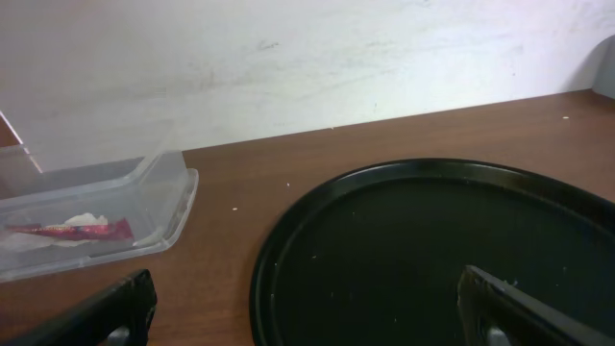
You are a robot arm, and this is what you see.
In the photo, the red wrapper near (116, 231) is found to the left of the gripper.
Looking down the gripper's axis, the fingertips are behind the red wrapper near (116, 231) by 9.1 inches.
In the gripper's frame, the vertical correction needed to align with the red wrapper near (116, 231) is 6.0 inches down.
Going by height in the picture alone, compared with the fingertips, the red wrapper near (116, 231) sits higher.
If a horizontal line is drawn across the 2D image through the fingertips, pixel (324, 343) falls below it.
